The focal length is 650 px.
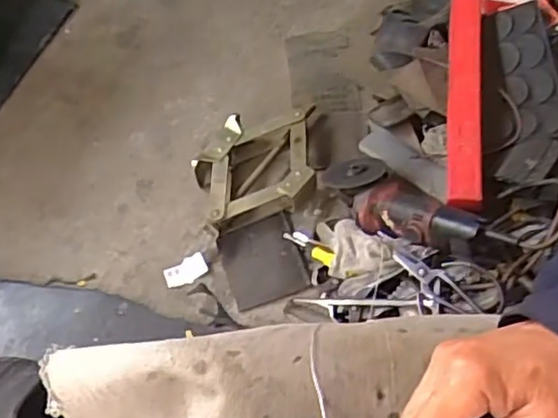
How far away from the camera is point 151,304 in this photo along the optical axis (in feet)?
2.998

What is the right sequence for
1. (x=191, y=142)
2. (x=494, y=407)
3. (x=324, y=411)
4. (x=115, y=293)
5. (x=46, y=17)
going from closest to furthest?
(x=494, y=407), (x=324, y=411), (x=115, y=293), (x=191, y=142), (x=46, y=17)

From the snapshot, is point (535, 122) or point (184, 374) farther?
point (535, 122)

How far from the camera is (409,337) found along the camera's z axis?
0.427m

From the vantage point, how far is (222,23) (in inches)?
45.21

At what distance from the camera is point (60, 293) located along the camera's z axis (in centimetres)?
92.2

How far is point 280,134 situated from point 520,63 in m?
0.354

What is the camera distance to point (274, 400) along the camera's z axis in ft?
1.261

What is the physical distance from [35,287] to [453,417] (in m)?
0.743

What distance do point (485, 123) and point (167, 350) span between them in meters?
0.624

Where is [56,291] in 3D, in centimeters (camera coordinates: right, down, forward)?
(-32.2, 11.8, 92.5)

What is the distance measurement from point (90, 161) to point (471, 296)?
25.57 inches

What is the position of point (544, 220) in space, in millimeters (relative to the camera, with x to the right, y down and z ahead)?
(325, 14, 801)

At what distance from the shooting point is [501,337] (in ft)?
1.139

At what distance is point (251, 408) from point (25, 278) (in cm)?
66.4

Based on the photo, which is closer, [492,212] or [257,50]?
[492,212]

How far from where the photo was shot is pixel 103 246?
96.7cm

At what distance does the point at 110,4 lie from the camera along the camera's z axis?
4.045 feet

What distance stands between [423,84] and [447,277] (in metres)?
0.316

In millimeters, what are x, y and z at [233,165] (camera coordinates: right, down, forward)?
(-71, -68, 1000)

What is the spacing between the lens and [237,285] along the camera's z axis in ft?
2.977

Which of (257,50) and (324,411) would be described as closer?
(324,411)

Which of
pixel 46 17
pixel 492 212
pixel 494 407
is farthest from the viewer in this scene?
pixel 46 17
